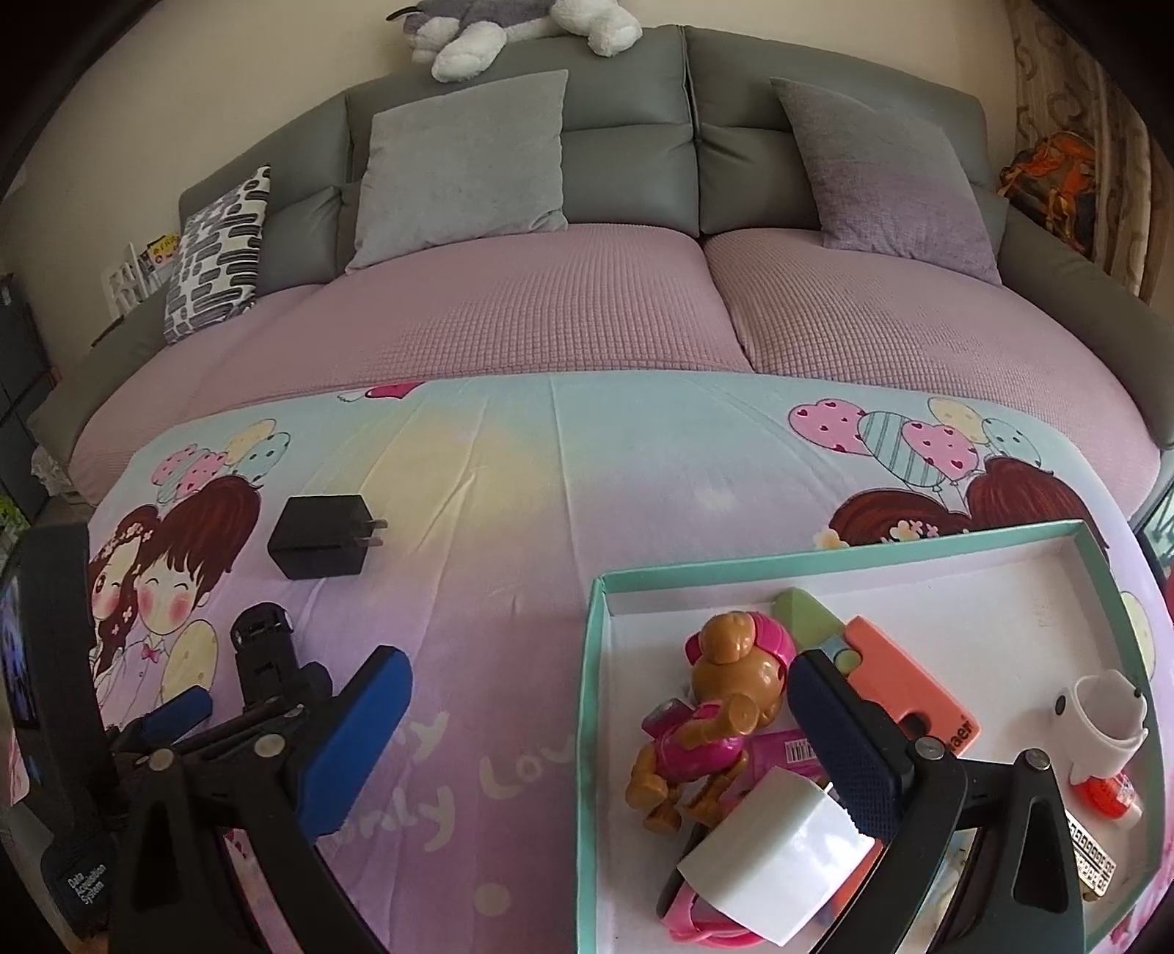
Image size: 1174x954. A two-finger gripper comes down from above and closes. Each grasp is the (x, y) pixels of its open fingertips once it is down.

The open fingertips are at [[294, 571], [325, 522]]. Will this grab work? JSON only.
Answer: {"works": false, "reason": "too_narrow"}

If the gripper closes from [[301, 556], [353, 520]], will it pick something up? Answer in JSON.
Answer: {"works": false, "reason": "too_narrow"}

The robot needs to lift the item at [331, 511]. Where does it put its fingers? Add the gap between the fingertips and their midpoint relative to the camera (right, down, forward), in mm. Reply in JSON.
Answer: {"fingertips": [[277, 571], [381, 505]], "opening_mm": 77, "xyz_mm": [-154, 11, 227]}

